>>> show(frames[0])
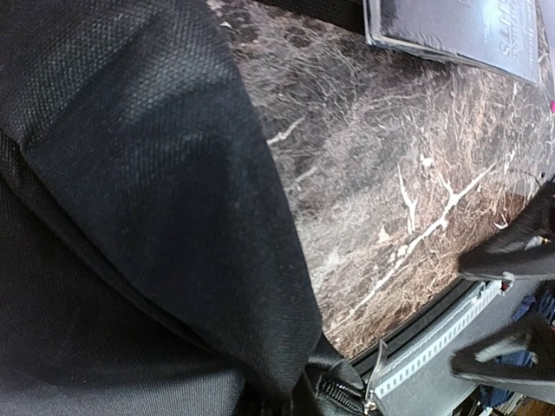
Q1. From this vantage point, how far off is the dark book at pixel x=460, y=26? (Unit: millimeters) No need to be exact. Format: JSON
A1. {"result_mm": 156}

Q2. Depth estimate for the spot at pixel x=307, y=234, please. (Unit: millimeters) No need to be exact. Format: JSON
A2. {"result_mm": 214}

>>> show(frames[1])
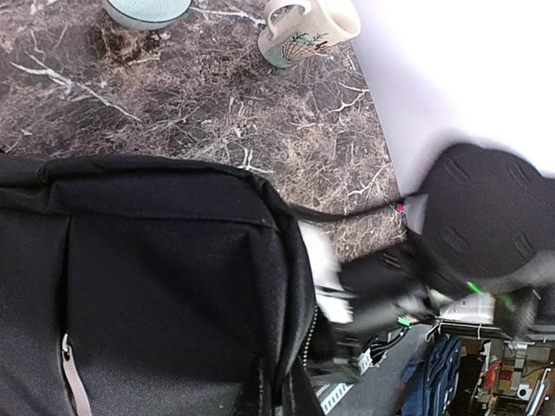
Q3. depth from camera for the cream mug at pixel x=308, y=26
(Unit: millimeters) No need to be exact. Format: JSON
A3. {"result_mm": 341}

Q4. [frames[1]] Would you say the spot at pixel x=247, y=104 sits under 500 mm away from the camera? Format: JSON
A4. {"result": true}

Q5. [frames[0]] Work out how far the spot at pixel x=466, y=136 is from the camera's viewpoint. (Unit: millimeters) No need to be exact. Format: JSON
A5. {"result_mm": 258}

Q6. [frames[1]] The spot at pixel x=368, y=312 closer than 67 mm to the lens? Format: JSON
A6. {"result": false}

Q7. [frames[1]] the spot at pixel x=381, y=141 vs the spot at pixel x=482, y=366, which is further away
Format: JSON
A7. {"result": "spot at pixel x=482, y=366"}

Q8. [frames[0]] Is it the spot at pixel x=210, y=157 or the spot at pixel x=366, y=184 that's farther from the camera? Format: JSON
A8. {"result": "spot at pixel x=366, y=184"}

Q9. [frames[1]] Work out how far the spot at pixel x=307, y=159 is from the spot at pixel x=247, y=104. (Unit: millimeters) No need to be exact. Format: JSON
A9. {"result_mm": 131}

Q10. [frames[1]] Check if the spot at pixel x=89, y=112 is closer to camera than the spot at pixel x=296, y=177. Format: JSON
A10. {"result": true}

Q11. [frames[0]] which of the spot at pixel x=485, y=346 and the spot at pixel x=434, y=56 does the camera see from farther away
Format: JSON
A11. {"result": "spot at pixel x=434, y=56"}

